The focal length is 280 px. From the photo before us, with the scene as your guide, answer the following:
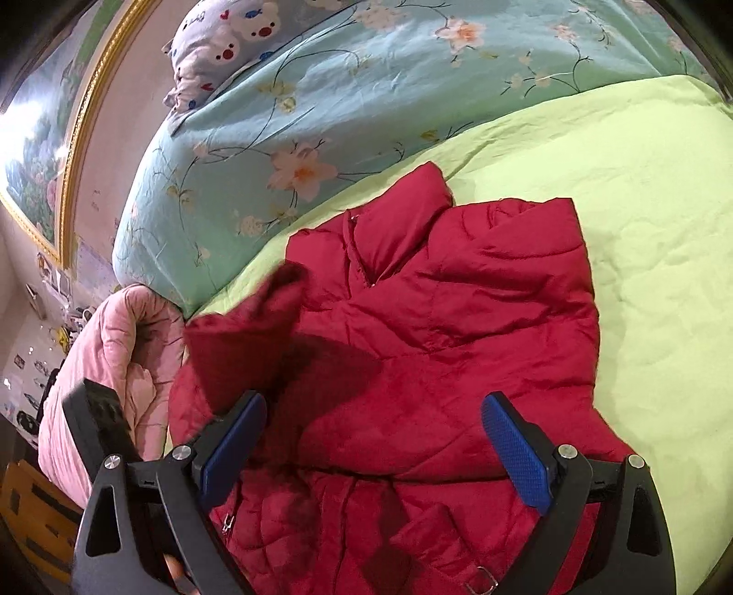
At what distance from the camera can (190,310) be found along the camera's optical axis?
67.3 centimetres

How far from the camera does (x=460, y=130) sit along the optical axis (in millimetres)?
329

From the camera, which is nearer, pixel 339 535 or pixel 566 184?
pixel 339 535

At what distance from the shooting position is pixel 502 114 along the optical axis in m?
0.29

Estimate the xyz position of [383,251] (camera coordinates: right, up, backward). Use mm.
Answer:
(13, 67, -303)

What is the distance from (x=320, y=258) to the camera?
36.9 cm

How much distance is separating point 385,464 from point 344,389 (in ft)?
0.22

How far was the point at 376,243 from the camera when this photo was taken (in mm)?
307

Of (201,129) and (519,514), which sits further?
(201,129)

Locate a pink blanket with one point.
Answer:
(115,357)

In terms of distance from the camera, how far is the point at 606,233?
177 millimetres

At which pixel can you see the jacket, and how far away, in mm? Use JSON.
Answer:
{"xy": [458, 321], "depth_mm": 191}

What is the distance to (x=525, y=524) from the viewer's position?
104 mm

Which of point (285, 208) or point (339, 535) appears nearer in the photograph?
point (339, 535)

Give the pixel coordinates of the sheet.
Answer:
(642,229)

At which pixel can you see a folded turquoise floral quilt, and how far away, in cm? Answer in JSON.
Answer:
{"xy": [298, 115], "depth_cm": 31.5}

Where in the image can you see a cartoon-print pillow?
[220,51]

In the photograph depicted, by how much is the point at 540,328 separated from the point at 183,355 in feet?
2.75

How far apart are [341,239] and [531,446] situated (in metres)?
0.34

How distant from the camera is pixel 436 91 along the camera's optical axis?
282 mm

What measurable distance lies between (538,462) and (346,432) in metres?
0.14

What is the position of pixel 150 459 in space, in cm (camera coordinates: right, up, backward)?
(-57.0, -37.9, -48.9)
